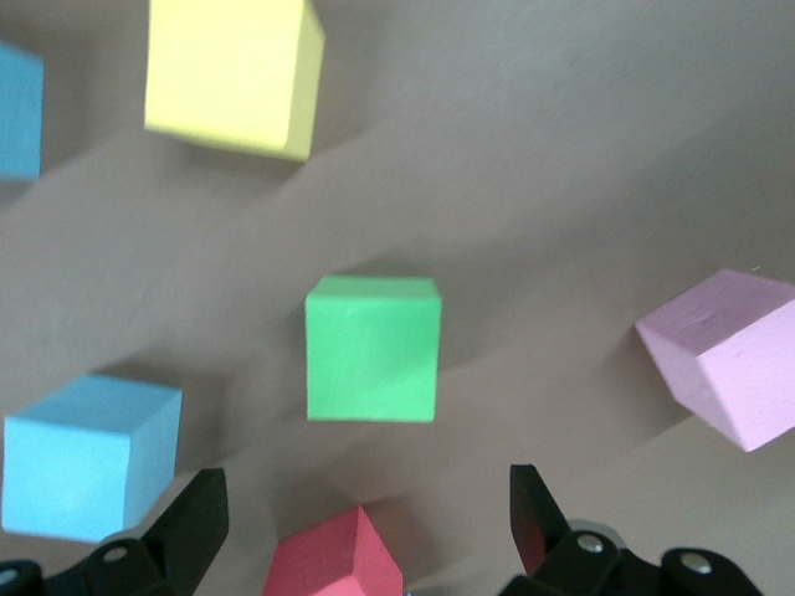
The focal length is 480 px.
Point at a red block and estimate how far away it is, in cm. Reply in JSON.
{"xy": [336, 554], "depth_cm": 26.8}
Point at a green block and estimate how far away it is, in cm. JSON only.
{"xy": [372, 347], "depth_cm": 22.2}
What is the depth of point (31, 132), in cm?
24.9
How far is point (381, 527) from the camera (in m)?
0.310
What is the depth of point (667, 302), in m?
0.284
